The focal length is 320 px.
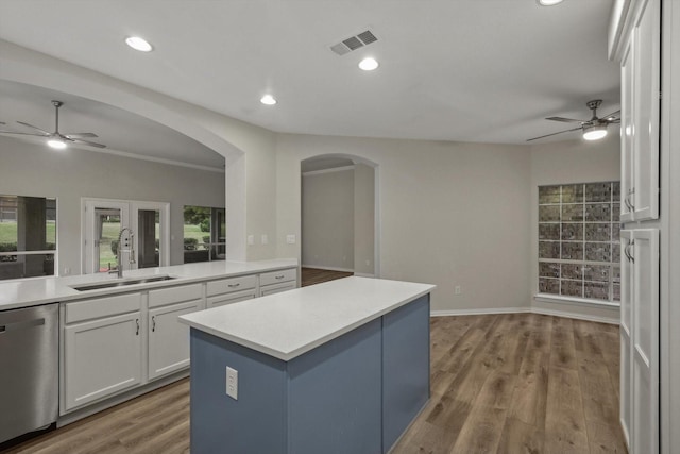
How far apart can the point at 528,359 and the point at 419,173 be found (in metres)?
2.79

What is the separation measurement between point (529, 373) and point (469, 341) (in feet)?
2.79

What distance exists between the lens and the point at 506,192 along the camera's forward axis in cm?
503

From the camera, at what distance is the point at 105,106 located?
12.6 feet

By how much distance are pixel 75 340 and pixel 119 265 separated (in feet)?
2.58

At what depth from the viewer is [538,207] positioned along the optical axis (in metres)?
5.10

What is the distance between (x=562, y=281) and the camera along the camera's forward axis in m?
5.03

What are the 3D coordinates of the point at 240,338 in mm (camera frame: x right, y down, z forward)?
(-413, 464, 1328)

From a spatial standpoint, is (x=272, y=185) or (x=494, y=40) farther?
(x=272, y=185)

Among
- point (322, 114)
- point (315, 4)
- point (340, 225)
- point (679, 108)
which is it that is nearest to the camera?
point (679, 108)

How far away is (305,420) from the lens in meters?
1.31

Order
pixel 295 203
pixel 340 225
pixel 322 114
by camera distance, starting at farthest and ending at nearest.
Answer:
pixel 340 225
pixel 295 203
pixel 322 114

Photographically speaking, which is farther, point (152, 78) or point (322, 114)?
point (322, 114)

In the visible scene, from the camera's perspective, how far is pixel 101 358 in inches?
92.2

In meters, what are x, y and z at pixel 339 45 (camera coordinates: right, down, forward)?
(0.00, -1.31, 2.30)

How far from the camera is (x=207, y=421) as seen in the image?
59.3 inches

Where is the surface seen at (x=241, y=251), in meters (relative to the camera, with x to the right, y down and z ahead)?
(-1.23, 0.31, 4.01)

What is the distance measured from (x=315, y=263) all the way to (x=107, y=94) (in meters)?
7.18

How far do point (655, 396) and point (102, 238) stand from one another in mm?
7597

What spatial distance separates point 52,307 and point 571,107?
5.09 m

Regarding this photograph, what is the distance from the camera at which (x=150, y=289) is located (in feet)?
8.61

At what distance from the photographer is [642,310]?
1.49m

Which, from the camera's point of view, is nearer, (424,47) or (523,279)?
(424,47)
